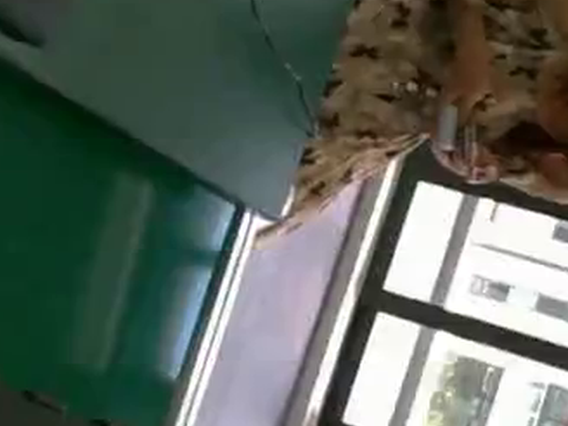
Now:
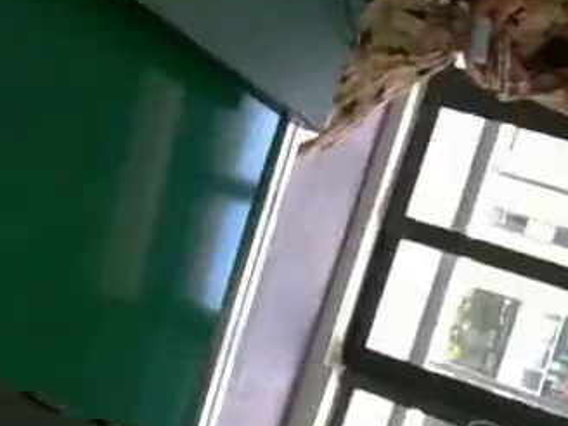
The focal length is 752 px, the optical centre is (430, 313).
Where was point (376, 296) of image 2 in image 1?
[353, 369]
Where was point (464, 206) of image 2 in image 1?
[443, 279]
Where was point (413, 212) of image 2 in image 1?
[389, 285]
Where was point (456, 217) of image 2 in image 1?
[434, 289]
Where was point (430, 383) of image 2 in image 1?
out of view
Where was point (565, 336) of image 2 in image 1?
[548, 403]
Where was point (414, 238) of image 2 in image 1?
[391, 311]
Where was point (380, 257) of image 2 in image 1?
[356, 329]
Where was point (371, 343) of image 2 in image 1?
[347, 417]
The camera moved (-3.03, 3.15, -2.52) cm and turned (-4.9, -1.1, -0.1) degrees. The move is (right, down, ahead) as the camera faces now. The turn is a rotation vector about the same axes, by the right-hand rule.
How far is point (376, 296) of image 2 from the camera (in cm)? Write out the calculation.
Match in image 1: (353, 369)
Lens distortion: small
Corrected for the turn = (353, 369) rotated by (4.9, 1.1, 0.1) degrees = (368, 304)
Shift in x = 368 − 376 = -8 px, too small to triangulate
Depth by eye ≈ 289.8 cm
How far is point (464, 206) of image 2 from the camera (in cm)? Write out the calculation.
Match in image 1: (443, 279)
Lens distortion: small
Corrected for the turn = (443, 279) rotated by (4.9, 1.1, 0.1) degrees = (458, 214)
Shift in y = 214 − 206 = 8 px, too small to triangulate
Depth by eye ≈ 285.1 cm
